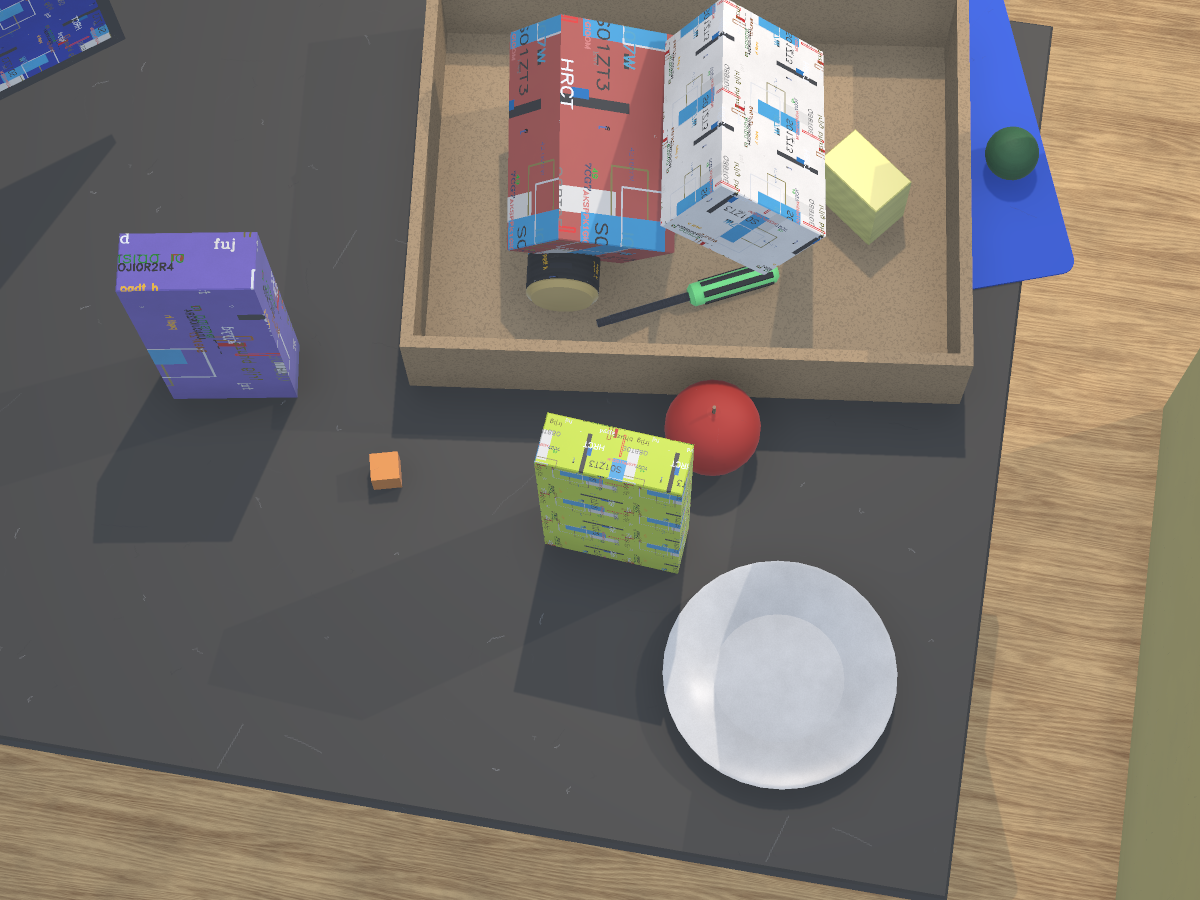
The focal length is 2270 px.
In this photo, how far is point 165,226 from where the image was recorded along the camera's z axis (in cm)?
170.9

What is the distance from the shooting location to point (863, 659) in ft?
5.17

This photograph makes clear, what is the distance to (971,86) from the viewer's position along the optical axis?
1.74m

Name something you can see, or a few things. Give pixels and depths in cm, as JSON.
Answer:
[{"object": "screwdriver", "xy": [703, 292], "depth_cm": 165.9}, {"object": "ball", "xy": [1012, 153], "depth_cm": 167.4}]

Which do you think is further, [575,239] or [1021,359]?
[1021,359]

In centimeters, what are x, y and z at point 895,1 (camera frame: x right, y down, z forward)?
(21.9, -33.2, 168.3)

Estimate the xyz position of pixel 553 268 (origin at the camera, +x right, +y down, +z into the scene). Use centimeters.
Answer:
(-3.3, -13.0, 162.9)

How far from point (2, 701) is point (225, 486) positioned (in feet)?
0.71

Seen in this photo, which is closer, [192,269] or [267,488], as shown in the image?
[192,269]

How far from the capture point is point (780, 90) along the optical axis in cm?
158.8

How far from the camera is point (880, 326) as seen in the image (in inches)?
65.61

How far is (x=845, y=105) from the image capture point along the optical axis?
1728 millimetres

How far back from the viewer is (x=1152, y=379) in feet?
8.07

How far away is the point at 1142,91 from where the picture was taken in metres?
2.58

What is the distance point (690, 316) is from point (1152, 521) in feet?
3.00

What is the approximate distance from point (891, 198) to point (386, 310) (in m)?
0.38

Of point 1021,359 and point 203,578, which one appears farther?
point 1021,359

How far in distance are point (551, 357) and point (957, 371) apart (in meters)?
0.28
